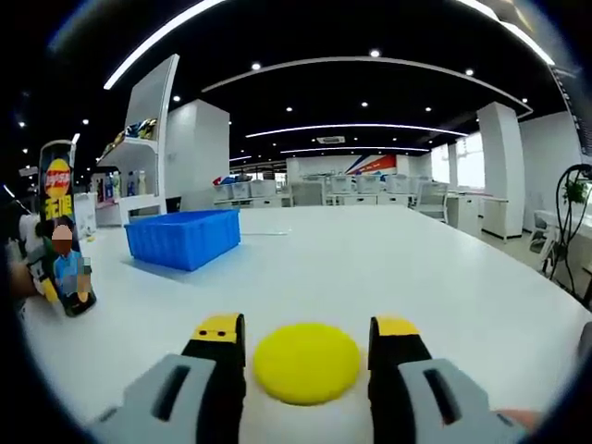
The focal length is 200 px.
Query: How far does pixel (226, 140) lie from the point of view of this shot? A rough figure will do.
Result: Roughly 340 centimeters
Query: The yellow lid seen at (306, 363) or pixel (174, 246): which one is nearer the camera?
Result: The yellow lid seen at (306, 363)
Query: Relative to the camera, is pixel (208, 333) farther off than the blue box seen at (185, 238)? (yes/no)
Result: No
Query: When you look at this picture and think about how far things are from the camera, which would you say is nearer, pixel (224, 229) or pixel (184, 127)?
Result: Pixel (224, 229)
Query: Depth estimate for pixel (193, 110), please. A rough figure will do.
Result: Roughly 241 centimeters
